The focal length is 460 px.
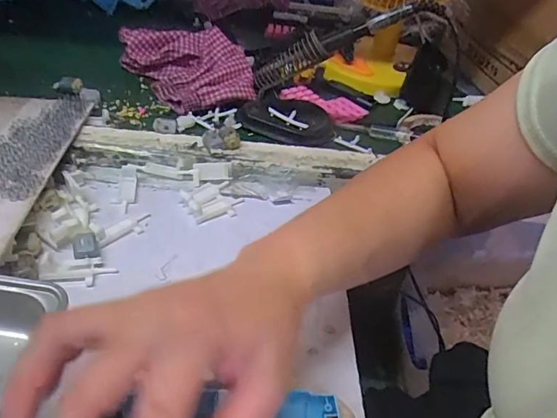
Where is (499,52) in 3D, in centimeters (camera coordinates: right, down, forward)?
(31.2, -22.3, 67.7)

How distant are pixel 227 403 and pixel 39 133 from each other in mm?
384

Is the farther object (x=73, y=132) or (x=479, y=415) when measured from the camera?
(x=73, y=132)

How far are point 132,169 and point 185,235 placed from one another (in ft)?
0.345

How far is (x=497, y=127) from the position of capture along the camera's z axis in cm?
32.9

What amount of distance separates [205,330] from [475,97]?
2.113ft

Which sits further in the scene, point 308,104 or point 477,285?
point 477,285

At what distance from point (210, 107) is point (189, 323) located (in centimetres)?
43.7

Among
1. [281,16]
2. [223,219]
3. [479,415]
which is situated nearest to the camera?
[479,415]

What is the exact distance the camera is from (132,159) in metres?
0.486

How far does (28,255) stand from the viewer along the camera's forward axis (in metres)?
0.359

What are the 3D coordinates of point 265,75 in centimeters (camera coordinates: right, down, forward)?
(-1.6, -15.5, 53.0)

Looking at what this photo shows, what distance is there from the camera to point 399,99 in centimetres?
67.2

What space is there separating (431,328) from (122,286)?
0.559 m

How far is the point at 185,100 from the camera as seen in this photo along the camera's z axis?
22.52 inches

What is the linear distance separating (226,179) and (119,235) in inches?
5.11

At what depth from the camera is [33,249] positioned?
0.370 meters

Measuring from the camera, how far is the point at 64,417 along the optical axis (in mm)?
176

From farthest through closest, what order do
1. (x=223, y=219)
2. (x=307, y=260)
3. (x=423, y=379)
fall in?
(x=423, y=379) → (x=223, y=219) → (x=307, y=260)

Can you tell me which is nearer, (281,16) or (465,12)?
(465,12)

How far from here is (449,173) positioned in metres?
0.354

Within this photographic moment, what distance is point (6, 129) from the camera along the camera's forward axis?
1.461 ft

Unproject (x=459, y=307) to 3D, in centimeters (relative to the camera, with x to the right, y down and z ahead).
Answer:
(38.9, 21.3, 102.4)
